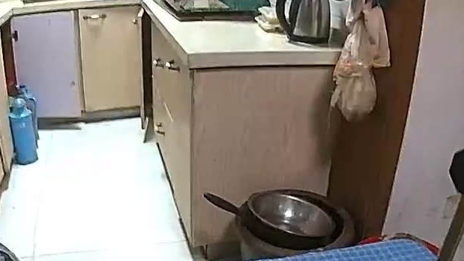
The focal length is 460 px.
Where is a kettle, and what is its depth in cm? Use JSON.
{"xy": [303, 11], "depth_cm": 147.1}
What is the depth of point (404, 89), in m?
1.23
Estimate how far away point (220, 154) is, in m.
1.50
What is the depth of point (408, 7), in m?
1.13
